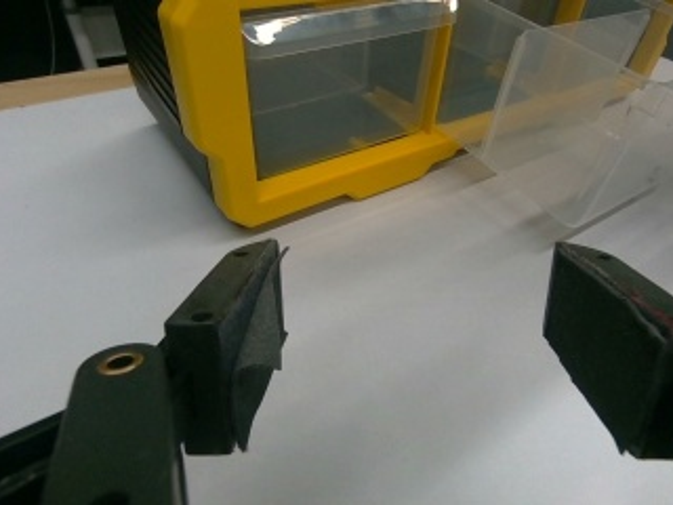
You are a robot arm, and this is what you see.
| how much farther the spot at (57, 47) is than the spot at (36, 228) | 1020 mm. |
| distance the spot at (36, 228) to the spot at (74, 182) | 42 mm. |
| the spot at (640, 188) camera range | 254 mm. |
| the spot at (308, 447) depth estimate | 166 mm. |
